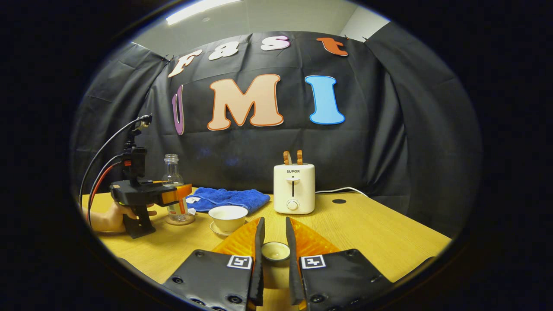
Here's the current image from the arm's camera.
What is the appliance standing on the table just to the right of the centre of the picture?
A toaster
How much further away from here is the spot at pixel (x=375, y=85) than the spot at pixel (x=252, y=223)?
Approximately 14.9 inches
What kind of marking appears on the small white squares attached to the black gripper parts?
Each white square bears a black-and-white fiducial-style marker pattern.
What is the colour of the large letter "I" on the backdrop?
Blue
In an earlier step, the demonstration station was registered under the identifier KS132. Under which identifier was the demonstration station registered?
KS132
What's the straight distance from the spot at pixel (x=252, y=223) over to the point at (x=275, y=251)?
Approximately 1.7 inches
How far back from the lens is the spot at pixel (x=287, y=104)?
Approximately 23.4 inches
